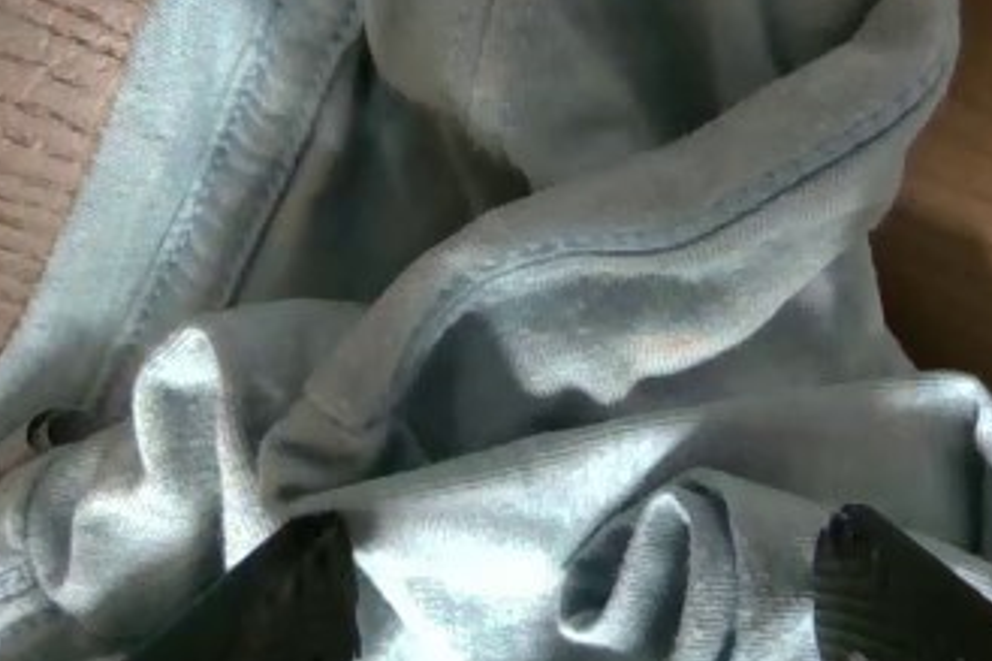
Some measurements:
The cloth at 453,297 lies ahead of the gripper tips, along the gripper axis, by 1.0 centimeters.
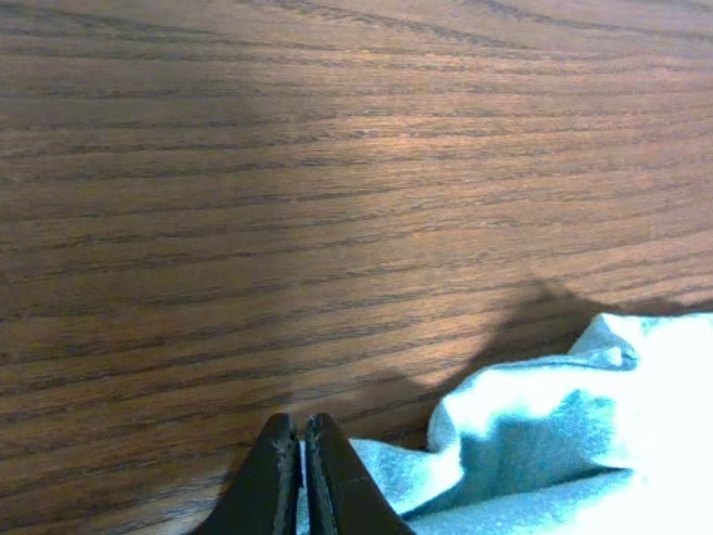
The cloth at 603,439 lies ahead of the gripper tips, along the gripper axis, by 1.7 centimeters.
